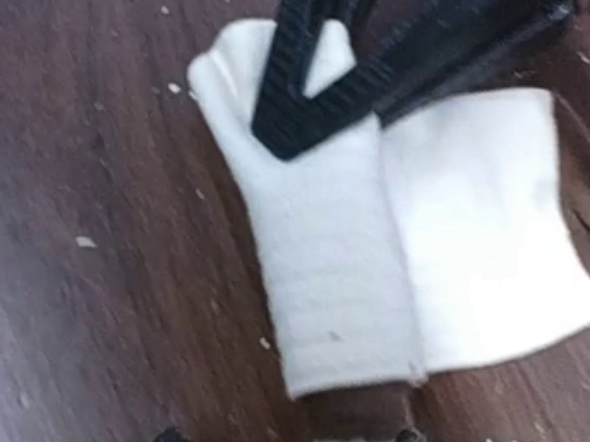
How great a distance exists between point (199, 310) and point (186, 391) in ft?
0.063

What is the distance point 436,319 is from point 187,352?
0.064 m

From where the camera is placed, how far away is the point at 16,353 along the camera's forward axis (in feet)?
0.381

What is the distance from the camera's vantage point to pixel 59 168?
0.135m

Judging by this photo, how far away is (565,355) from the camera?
6.11 inches

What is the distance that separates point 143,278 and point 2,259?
0.110 ft

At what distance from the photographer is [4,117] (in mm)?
136

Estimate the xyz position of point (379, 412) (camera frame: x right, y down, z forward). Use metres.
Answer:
(0.018, 0.041, 0.119)

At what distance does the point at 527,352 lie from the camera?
152mm

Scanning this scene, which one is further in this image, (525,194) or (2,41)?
(525,194)

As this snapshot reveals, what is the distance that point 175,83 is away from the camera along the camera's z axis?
15.4 cm

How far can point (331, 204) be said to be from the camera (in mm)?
124

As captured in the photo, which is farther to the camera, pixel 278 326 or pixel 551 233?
pixel 551 233

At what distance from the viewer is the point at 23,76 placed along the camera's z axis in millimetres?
141

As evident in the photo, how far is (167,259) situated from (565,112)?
0.150 m

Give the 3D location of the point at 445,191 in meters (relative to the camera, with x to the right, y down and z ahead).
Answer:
(0.043, -0.008, 0.163)

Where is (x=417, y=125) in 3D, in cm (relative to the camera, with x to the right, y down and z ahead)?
(3.6, -2.8, 16.9)

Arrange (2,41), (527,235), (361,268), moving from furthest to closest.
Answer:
(527,235) > (2,41) > (361,268)

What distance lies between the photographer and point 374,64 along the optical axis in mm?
119

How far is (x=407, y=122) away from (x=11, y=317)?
4.73 inches

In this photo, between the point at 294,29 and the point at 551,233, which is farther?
the point at 551,233

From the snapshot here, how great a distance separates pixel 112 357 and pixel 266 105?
0.068 meters

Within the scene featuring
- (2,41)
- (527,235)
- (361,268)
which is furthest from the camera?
(527,235)
